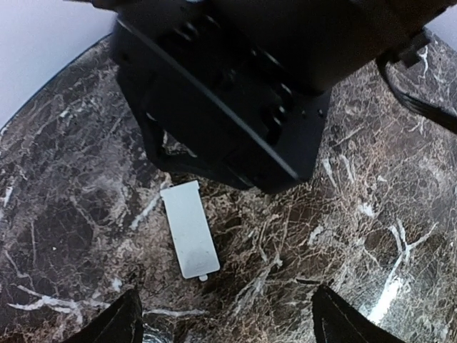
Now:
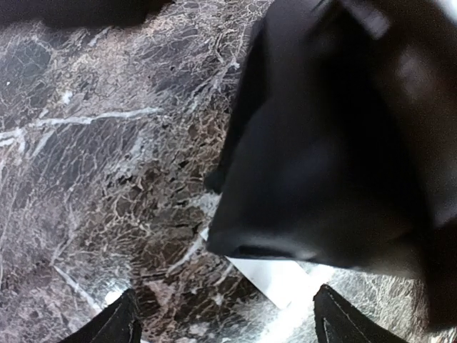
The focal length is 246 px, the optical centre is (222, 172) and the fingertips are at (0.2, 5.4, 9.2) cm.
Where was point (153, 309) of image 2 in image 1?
out of view
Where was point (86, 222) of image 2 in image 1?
out of view
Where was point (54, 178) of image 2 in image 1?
out of view
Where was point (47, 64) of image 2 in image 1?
[91, 241]
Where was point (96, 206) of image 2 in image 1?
out of view
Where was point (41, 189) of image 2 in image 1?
out of view
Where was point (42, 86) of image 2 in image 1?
[90, 265]
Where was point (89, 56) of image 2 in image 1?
[133, 243]
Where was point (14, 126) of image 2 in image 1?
[69, 298]
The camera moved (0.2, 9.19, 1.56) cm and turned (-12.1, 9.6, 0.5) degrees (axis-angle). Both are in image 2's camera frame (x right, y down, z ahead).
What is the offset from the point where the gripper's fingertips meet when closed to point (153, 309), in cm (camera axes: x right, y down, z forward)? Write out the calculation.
Match in image 1: out of view, so can't triangulate
Estimated depth ≈ 11.1 cm
Right of the camera ≈ -3.6 cm
Down from the camera ≈ 7.2 cm
Offset = (right, down, depth) - fingertips = (-3.6, 7.2, 11.1) - (0.2, 5.4, 9.2) = (-3.8, 1.8, 1.9) cm
Between the fingers? no
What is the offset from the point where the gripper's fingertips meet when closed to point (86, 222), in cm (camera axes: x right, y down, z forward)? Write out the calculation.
Match in image 1: out of view, so can't triangulate
Estimated depth ≈ 11.4 cm
Right of the camera ≈ -7.2 cm
Down from the camera ≈ 2.6 cm
Offset = (right, down, depth) - fingertips = (-7.2, 2.6, 11.4) - (0.2, 5.4, 9.2) = (-7.4, -2.8, 2.2) cm
Between the fingers? no
